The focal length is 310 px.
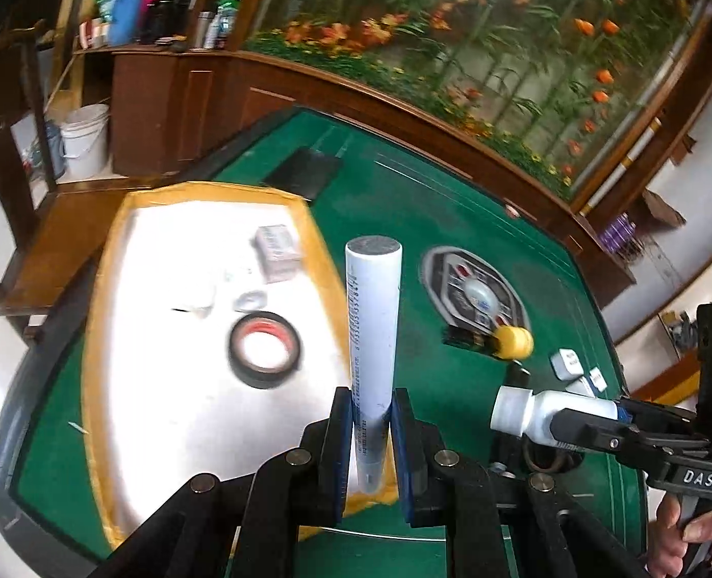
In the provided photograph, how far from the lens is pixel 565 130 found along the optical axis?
43.96 inches

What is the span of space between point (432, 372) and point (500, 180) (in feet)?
4.289

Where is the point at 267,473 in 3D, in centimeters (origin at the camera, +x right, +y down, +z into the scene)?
(-2.4, 4.8, 7.0)

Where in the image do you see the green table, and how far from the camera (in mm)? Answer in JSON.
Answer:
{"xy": [424, 208], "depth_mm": 512}

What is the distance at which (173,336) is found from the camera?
0.210m

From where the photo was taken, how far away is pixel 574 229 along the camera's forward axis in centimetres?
132.5

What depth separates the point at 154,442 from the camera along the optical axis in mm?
156

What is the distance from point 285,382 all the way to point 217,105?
1.471m

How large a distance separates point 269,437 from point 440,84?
141.7 cm

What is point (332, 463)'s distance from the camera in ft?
0.248

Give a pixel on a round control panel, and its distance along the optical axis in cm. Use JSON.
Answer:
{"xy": [475, 289], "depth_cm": 41.5}

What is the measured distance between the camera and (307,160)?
45.3cm

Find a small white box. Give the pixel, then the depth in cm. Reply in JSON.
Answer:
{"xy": [278, 251], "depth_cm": 26.6}

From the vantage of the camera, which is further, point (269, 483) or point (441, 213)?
point (441, 213)

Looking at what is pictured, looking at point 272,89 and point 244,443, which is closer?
point 244,443

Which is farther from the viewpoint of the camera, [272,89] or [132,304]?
[272,89]

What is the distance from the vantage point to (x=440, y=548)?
0.585 feet

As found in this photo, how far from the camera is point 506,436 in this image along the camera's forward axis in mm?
258

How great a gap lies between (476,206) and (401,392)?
605 mm

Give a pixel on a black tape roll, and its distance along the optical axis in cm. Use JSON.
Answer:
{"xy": [264, 349], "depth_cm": 23.7}

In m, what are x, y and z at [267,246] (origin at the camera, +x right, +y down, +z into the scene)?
(-0.078, -0.037, 0.265)

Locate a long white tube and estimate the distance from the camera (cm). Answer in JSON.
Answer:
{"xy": [373, 320], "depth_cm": 8.9}
